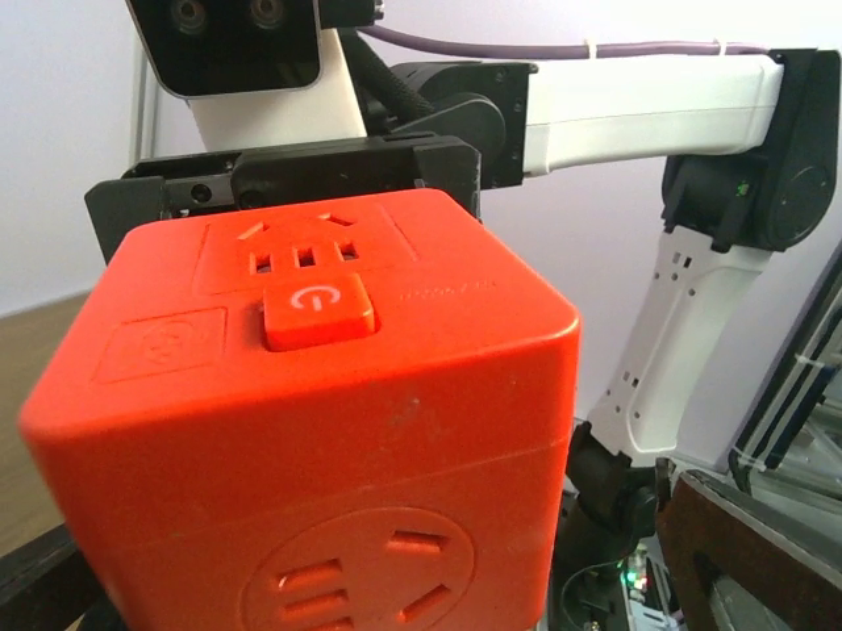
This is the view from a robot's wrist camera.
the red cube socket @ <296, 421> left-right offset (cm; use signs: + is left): 1.3
